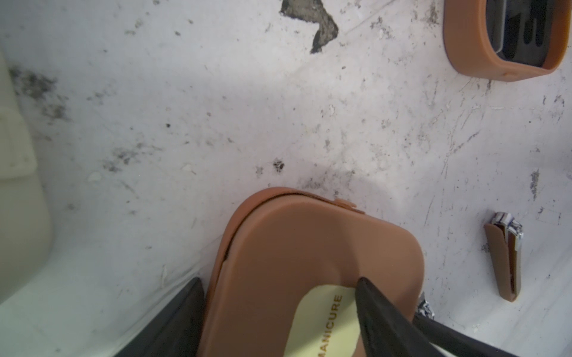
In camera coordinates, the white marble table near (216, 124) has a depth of 9.4 centimetres.
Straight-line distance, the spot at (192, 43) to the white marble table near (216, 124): 3.3 centimetres.
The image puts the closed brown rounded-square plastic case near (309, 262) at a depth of 8.6 centimetres.
